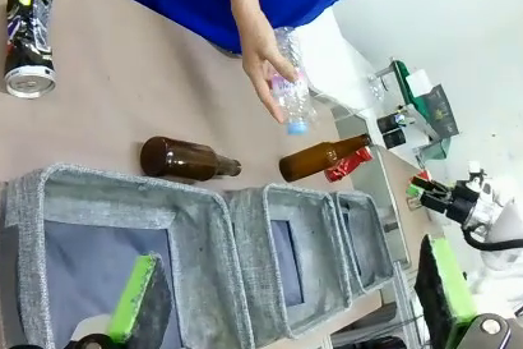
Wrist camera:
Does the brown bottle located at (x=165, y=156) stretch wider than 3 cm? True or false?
True.
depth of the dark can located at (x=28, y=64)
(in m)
0.451 m.
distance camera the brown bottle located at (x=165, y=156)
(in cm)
58.7 cm.
